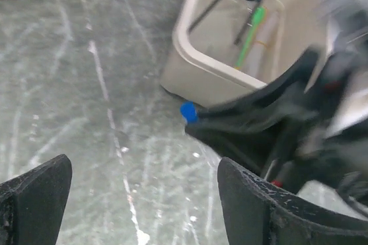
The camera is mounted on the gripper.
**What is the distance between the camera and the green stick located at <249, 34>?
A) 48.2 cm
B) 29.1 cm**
A

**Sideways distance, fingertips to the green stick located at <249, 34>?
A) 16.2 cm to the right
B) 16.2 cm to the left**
A

